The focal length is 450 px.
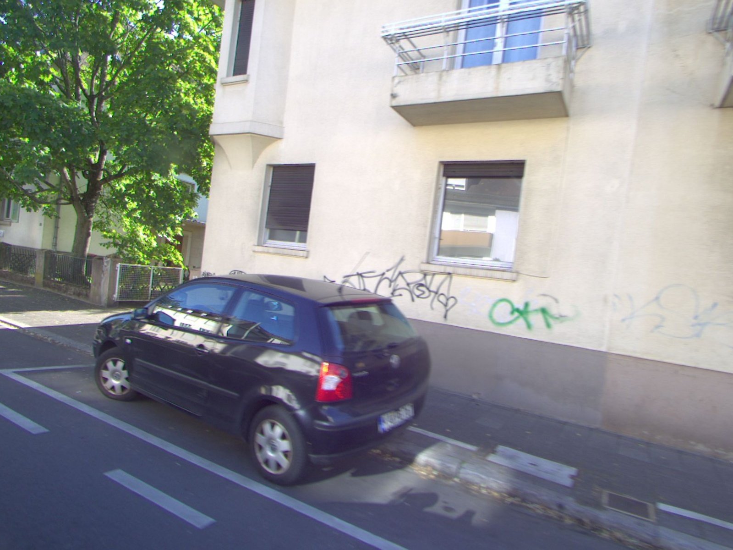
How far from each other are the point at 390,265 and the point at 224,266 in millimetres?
3789

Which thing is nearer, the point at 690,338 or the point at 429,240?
the point at 690,338

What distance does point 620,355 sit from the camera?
556 centimetres

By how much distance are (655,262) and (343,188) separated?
15.5 feet

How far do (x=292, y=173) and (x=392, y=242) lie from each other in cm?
264

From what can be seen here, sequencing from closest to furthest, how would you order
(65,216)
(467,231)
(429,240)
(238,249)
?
(429,240) < (238,249) < (467,231) < (65,216)

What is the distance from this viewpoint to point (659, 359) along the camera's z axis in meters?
5.39

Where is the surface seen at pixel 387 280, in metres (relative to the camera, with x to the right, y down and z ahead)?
(0.34, 0.08, 7.27)

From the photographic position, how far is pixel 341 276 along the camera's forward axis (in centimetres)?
775

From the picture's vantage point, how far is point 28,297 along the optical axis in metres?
11.3

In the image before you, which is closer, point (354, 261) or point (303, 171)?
point (354, 261)

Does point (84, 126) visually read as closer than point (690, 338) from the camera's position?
No

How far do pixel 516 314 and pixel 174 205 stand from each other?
7.82m

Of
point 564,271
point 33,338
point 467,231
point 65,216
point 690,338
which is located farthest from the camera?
point 65,216

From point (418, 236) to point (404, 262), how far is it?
0.46m

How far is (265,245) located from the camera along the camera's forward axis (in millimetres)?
8900

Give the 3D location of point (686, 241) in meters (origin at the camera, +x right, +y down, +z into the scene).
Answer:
(3.77, -0.38, 5.33)

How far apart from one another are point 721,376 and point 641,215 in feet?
6.47

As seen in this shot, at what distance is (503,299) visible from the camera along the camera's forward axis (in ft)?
20.8

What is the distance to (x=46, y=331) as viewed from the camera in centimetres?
799

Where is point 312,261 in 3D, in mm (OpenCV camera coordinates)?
(-962, -232, 8072)

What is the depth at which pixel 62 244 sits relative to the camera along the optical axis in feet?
57.5

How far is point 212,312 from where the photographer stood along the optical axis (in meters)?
4.60
